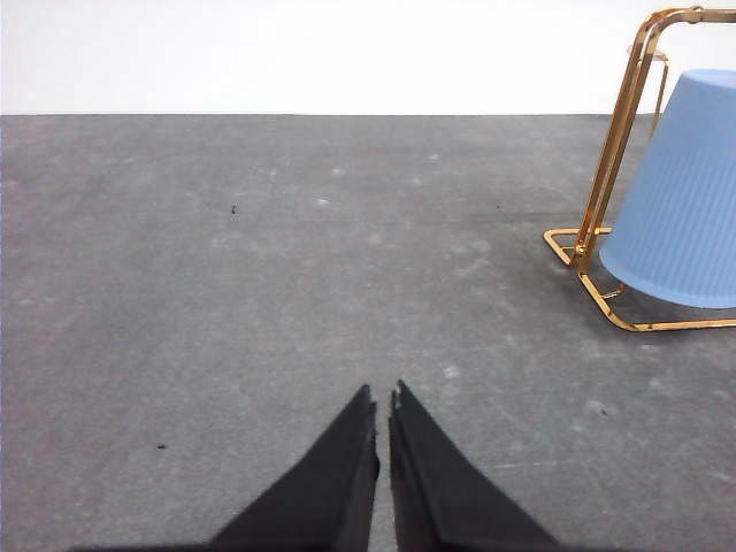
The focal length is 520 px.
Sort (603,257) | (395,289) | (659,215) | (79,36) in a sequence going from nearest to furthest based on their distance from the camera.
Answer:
1. (659,215)
2. (603,257)
3. (395,289)
4. (79,36)

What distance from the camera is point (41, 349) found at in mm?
297

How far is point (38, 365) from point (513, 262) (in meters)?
0.312

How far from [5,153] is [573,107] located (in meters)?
0.688

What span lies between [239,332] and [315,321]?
4.6cm

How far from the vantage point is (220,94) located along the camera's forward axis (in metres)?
0.665

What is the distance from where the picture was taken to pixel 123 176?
0.504 m

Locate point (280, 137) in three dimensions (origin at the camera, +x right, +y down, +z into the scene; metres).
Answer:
(-0.121, -0.163, 0.617)

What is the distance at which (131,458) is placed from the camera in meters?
0.238

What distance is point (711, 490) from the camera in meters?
0.235

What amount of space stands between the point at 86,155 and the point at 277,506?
57.4 cm

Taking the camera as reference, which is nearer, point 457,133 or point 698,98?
point 698,98

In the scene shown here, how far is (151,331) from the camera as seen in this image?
31.2cm

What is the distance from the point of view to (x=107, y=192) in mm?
471

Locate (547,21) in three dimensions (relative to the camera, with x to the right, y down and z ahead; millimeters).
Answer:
(207, -318, 658)

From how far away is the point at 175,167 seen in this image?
20.80 inches

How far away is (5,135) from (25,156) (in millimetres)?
86

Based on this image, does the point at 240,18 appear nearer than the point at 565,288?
No

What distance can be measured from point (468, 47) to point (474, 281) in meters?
0.417

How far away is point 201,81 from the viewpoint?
2.148 feet

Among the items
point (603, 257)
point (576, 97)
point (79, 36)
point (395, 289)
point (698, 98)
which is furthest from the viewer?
point (576, 97)

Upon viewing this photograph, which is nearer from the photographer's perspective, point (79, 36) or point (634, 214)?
point (634, 214)

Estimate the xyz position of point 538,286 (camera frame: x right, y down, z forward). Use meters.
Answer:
(0.110, 0.008, 0.369)
